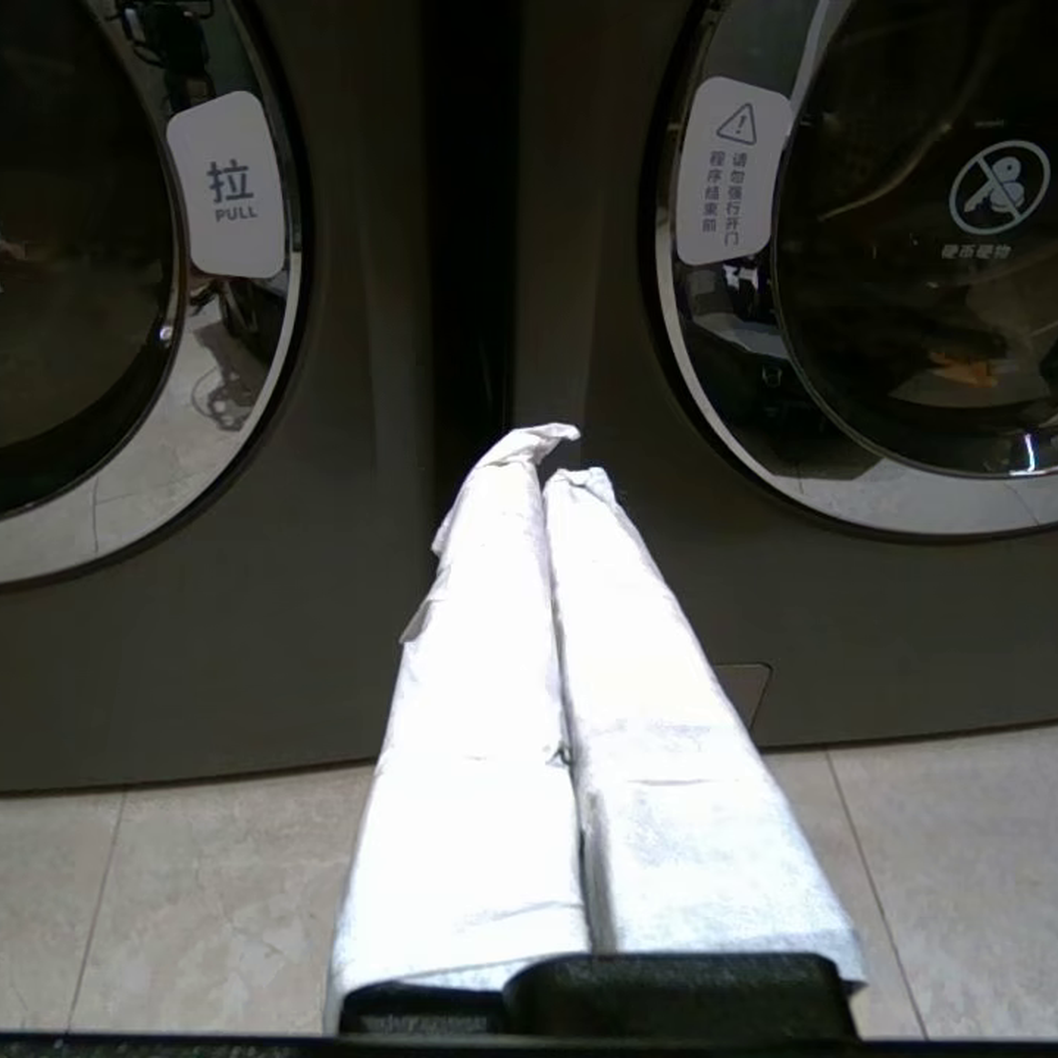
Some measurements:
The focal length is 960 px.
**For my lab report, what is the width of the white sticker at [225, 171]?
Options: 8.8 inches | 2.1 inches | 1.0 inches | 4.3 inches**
2.1 inches

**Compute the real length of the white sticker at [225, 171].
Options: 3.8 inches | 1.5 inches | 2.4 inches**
3.8 inches

